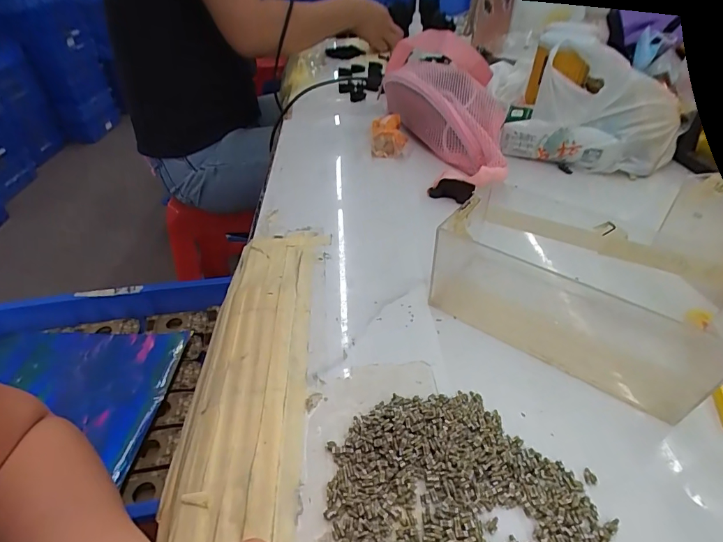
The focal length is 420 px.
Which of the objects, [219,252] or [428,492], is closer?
[428,492]

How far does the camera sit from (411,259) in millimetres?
481

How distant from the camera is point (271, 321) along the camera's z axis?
30.3 centimetres

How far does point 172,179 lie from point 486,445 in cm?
86.7

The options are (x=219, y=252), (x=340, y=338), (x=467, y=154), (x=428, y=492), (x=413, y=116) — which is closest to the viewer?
(x=428, y=492)

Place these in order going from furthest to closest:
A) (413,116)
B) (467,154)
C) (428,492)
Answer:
1. (413,116)
2. (467,154)
3. (428,492)

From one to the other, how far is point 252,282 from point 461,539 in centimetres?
23.4

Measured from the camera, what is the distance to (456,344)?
302 mm

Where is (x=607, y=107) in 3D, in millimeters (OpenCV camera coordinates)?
(274, -182, 478)

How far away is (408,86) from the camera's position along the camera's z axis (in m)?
0.54

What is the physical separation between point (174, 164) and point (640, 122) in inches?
31.84

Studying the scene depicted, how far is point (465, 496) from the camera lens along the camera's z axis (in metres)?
0.21

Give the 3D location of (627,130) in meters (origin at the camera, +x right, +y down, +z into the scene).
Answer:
(0.293, -0.155, 0.471)

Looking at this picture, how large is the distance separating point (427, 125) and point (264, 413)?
17.36 inches

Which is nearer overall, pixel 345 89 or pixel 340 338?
pixel 340 338

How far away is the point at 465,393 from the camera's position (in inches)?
10.42

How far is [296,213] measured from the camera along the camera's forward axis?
42.7 centimetres

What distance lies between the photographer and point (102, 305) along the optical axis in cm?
66.8

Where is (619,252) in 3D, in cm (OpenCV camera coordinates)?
(18.3, -1.3, 30.0)

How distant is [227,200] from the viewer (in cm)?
89.7

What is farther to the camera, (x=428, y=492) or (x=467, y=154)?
(x=467, y=154)

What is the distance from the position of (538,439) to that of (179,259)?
45.70 inches
